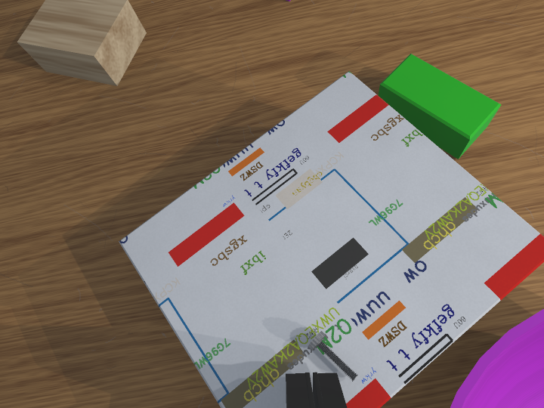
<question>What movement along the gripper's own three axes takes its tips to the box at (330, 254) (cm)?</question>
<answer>Move the gripper 0.9 cm to the right, 4.3 cm up and 2.6 cm forward.</answer>
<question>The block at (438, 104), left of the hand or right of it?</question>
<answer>Right!</answer>
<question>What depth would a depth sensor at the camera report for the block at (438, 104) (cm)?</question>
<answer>Maybe 20.2 cm.</answer>
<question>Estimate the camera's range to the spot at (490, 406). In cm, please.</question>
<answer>Looks like 15.0 cm.</answer>
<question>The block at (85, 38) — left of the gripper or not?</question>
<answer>yes</answer>
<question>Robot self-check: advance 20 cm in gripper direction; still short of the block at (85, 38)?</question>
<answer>no</answer>
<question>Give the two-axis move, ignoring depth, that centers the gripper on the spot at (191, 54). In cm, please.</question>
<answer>Translate 7.0 cm to the left and 15.3 cm up.</answer>
